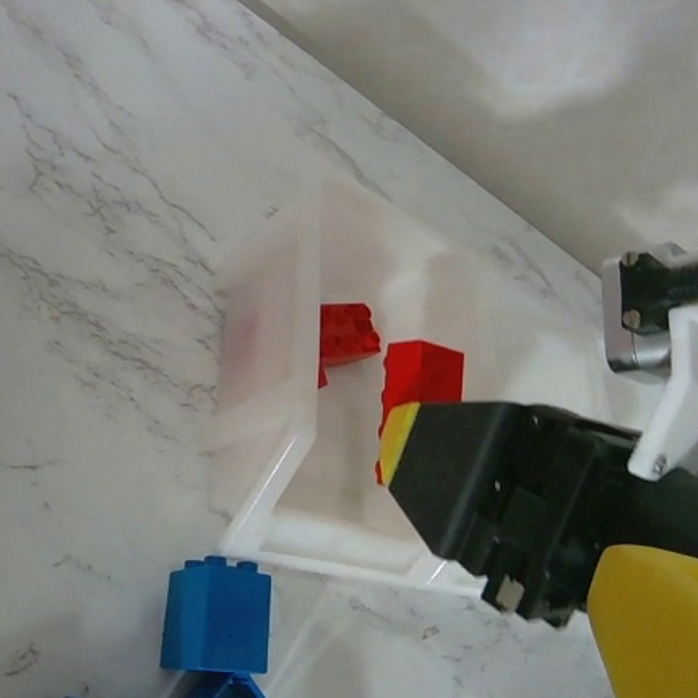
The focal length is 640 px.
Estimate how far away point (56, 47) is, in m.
0.328
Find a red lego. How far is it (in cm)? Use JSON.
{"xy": [351, 340], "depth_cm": 36.0}
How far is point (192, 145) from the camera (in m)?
0.366
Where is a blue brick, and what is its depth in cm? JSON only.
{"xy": [218, 611], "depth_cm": 24.6}
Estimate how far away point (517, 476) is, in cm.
21.6
